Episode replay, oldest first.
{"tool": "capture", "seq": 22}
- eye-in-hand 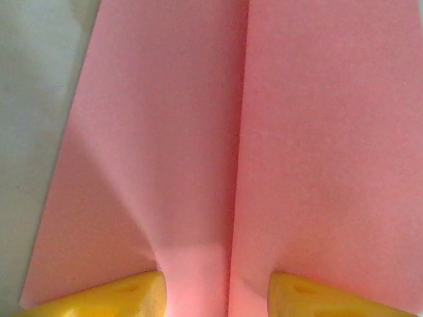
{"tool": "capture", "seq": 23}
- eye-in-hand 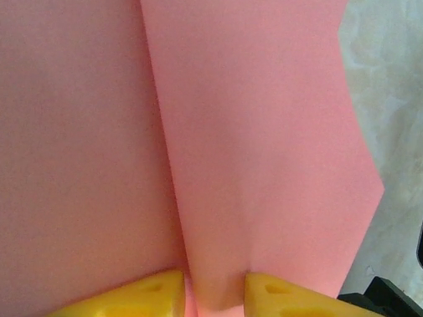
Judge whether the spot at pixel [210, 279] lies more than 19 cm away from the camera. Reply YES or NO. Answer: NO.
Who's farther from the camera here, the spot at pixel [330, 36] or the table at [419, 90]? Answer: Between the spot at pixel [330, 36] and the table at [419, 90], the greater distance from the camera belongs to the table at [419, 90].
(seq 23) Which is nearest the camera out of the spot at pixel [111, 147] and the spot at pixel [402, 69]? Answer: Between the spot at pixel [111, 147] and the spot at pixel [402, 69], the one closer to the camera is the spot at pixel [111, 147].
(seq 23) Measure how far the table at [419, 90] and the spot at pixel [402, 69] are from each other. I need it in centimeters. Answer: The segment joining the table at [419, 90] and the spot at pixel [402, 69] has a length of 2.5 cm.
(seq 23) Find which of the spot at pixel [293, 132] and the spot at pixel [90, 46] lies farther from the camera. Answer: Between the spot at pixel [90, 46] and the spot at pixel [293, 132], the one that lies farther from the camera is the spot at pixel [293, 132].
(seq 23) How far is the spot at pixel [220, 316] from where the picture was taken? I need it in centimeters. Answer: The spot at pixel [220, 316] is at a depth of 10.1 cm.
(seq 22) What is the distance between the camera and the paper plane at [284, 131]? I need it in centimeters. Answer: The distance between the lens and the paper plane at [284, 131] is 8.6 cm.
